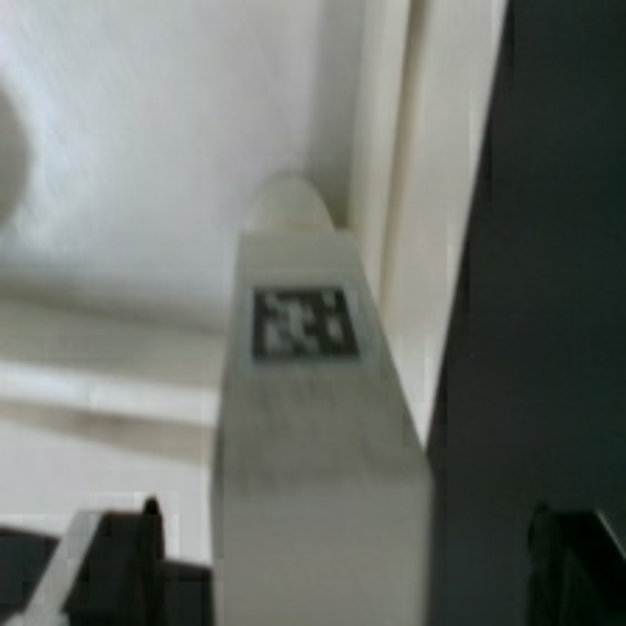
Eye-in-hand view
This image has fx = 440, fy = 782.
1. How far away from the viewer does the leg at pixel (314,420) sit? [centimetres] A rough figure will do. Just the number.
7
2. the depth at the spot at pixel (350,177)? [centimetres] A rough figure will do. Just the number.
15
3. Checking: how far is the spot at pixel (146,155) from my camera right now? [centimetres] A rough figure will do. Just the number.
14
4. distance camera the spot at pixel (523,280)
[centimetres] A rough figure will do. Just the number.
17
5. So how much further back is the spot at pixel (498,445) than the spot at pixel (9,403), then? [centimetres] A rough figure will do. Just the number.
5
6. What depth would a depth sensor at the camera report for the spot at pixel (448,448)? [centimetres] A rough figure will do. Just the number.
18
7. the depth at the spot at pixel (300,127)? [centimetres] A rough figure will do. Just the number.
14
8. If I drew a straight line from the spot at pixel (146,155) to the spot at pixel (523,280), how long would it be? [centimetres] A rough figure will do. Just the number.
14
